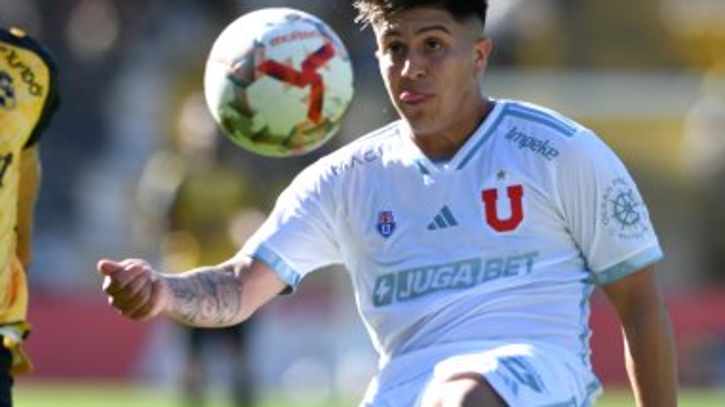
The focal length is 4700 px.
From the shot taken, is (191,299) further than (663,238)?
No

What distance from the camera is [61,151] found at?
56313 mm

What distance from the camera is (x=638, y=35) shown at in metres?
63.6

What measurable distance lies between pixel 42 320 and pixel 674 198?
8338 mm

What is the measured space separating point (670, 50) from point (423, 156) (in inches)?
1994

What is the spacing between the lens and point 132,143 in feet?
185

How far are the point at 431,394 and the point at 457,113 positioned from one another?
1.10 metres

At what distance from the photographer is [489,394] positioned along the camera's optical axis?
38.8ft

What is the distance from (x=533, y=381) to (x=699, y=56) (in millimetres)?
51066

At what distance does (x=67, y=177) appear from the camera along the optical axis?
5597 cm

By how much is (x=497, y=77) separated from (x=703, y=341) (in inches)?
210

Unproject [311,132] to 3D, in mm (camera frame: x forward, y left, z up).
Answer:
(13765, 150, 209)

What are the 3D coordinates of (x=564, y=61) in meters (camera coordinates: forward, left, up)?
(60.94, -2.61, 1.84)

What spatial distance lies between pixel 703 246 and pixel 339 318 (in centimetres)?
691

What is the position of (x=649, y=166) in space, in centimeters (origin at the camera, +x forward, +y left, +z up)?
(5376, -328, 42)

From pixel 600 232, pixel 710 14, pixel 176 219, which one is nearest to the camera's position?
pixel 600 232

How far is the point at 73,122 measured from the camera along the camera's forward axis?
56846 millimetres

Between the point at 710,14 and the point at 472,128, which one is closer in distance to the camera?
the point at 472,128

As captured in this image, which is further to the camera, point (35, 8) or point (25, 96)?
point (35, 8)

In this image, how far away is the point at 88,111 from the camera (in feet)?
187

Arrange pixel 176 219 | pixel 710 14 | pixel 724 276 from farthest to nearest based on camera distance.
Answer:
pixel 710 14 → pixel 724 276 → pixel 176 219

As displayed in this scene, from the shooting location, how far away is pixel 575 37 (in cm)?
6275

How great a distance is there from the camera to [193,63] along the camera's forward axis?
2221 inches
